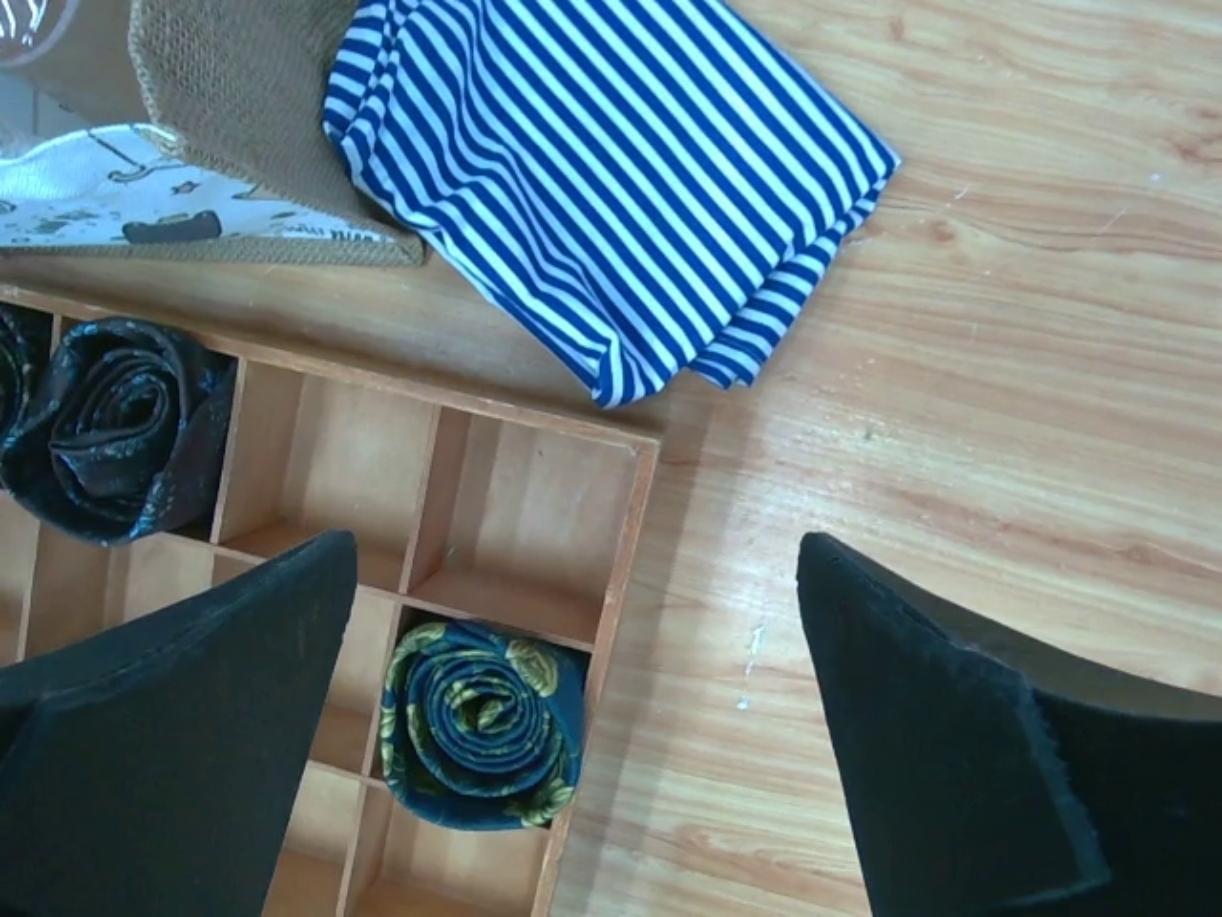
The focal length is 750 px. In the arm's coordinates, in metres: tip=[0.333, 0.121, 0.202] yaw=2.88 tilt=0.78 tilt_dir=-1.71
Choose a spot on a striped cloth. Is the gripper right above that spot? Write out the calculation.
Striped cloth: at (611, 172)
Where the gripper would land: (630, 470)
Error right in the image ~ -0.011 m
Error up in the image ~ 0.121 m
Image right, in the arm's axes = (cos(yaw), sin(yaw)) = (cos(2.88), sin(2.88)) = (-0.966, 0.259)
Image up, in the arm's axes = (-sin(yaw), cos(yaw)) = (-0.259, -0.966)
Move = error right * image right + error up * image up = -0.011 * (-0.966, 0.259) + 0.121 * (-0.259, -0.966) = (-0.021, -0.120) m
New position = tip + move = (0.333, 0.121) + (-0.021, -0.120) = (0.312, 0.001) m
Distance to move = sqrt((-0.021)**2 + (-0.120)**2) = 0.122 m
Lined up (within 0.02 m)? 0.122 >= 0.02, so no
